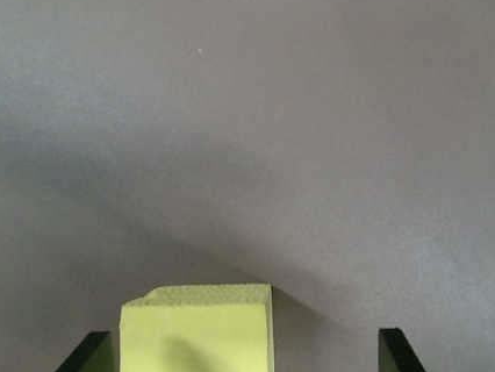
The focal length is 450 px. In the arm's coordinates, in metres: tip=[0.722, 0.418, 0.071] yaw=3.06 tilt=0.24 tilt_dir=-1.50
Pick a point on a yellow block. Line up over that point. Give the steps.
Yellow block: pixel (195, 343)
Where the gripper would land: (250, 327)
Gap right in the picture ≈ -0.022 m
Gap up in the picture ≈ -0.006 m
Picture right, in the arm's axes = (cos(yaw), sin(yaw)) = (cos(3.06), sin(3.06)) = (-0.997, 0.082)
Picture up, in the arm's axes = (-sin(yaw), cos(yaw)) = (-0.082, -0.997)
Move = gap right × picture right + gap up × picture up = -0.022 × (-0.997, 0.082) + (-0.006) × (-0.082, -0.997) = (0.022, 0.004) m
Target = tip + move = (0.722, 0.418) + (0.022, 0.004) = (0.744, 0.422) m
Length of the move = √(0.022² + 0.004²) = 0.022 m
Lined up before the move (within 0.02 m)? 0.022 ≥ 0.02, so no
